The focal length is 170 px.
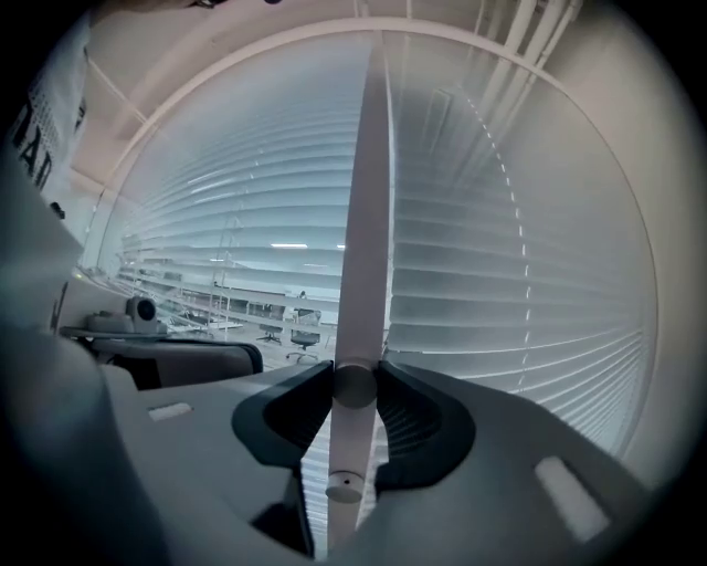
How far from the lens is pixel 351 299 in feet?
0.307

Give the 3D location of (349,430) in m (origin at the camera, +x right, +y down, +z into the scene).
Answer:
(-0.003, 0.091, 0.080)

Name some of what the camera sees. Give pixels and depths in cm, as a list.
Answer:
- small round white knob (354,384): 8.3 cm

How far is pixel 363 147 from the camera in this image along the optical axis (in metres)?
0.101

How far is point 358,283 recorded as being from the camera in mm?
94

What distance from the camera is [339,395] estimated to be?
0.275ft

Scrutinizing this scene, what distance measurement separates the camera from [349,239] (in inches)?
3.80

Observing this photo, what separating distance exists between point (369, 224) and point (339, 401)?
0.105 m

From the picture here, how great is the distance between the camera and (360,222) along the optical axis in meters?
0.097

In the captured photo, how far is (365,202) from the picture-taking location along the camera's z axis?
0.098 meters

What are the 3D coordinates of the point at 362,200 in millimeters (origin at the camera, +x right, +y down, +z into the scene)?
(5, -49, 98)

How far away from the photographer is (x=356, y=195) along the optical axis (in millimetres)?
99
